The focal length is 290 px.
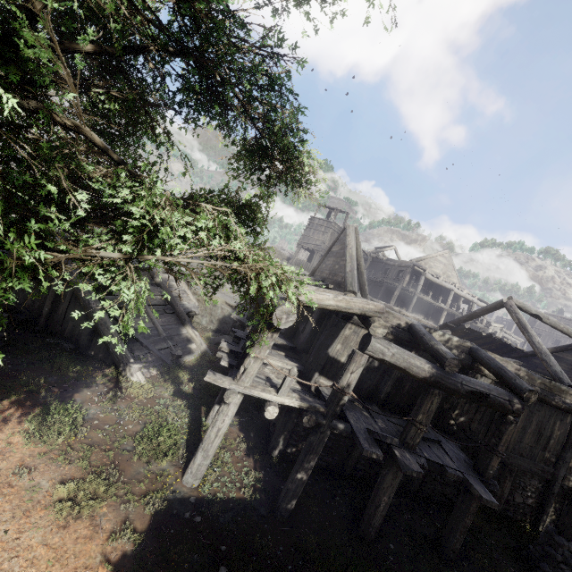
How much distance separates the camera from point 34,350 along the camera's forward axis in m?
10.1

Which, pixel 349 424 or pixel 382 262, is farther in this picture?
pixel 382 262

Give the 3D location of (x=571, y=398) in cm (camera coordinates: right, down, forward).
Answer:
(1019, 400, 1021)

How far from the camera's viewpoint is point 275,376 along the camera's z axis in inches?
346

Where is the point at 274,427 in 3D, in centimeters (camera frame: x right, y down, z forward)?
(-39, 496, 1002)

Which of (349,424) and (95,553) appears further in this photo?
(349,424)

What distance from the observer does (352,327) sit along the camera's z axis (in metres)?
9.41

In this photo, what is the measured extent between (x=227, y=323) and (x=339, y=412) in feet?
44.5

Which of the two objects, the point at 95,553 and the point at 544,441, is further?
the point at 544,441

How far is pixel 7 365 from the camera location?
8922 millimetres

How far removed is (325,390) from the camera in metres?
8.81

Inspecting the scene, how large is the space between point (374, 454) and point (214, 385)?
7.44 metres

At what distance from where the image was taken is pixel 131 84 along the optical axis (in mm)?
5301

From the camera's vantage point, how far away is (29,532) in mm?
5008

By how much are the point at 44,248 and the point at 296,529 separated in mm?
7916

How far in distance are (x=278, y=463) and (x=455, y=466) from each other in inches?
195

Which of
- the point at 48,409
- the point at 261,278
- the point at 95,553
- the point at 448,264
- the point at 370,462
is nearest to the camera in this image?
the point at 261,278

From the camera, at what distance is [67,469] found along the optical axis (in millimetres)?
6336

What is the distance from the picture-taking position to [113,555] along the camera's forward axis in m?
5.12

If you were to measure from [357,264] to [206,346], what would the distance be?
9.12 meters

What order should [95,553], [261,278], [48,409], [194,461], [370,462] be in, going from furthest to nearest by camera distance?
[370,462] → [48,409] → [194,461] → [95,553] → [261,278]

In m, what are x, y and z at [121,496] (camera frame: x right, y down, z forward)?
(-3.57, 4.58, 6.22)

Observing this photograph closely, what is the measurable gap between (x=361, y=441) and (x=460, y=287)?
31698 mm
